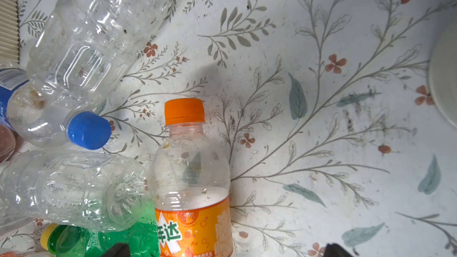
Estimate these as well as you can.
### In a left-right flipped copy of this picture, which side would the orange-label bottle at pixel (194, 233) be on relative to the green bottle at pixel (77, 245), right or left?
Left.

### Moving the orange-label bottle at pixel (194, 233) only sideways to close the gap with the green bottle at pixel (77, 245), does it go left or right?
Left.

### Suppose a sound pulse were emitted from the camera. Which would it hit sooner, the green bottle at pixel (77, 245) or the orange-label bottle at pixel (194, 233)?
The orange-label bottle.

